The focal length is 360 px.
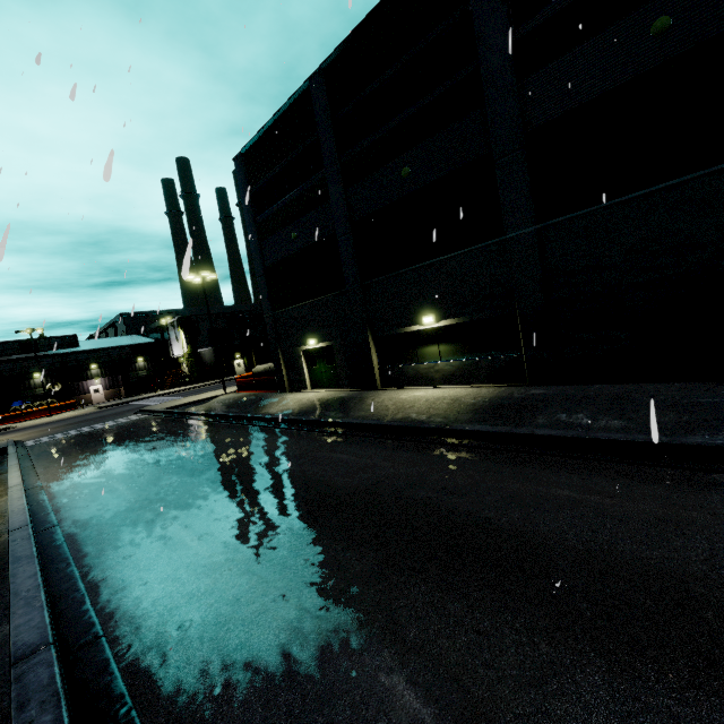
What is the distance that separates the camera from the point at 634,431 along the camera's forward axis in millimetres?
7613

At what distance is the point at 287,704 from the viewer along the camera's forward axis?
2.93 meters

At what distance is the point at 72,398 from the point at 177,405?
1365 inches

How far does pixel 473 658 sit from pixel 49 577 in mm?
6229

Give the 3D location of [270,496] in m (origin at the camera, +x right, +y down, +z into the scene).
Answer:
(-1.82, 2.69, 7.25)

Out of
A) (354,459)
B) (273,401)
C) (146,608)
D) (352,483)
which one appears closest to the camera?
(146,608)

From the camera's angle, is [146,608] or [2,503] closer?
[146,608]

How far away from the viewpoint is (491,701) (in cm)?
267

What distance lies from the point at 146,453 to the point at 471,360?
41.6ft

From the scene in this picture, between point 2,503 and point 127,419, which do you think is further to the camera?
point 127,419

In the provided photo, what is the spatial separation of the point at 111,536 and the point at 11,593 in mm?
1894

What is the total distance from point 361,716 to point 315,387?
62.9 ft

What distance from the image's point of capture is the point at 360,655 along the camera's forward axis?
3256mm

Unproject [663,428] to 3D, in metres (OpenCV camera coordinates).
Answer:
(6.16, 1.35, 7.39)

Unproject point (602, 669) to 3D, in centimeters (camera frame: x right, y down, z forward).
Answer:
(183, 234, 276)

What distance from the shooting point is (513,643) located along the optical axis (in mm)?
3107

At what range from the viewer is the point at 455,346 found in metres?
14.5

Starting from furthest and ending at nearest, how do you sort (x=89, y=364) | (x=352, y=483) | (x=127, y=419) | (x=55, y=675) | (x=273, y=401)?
(x=89, y=364) → (x=127, y=419) → (x=273, y=401) → (x=352, y=483) → (x=55, y=675)

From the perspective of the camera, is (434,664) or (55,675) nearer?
(434,664)

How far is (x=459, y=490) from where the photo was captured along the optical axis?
605 centimetres

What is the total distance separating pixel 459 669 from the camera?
2.96 meters

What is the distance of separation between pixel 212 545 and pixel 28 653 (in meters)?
2.29

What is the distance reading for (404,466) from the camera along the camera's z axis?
7.53 metres
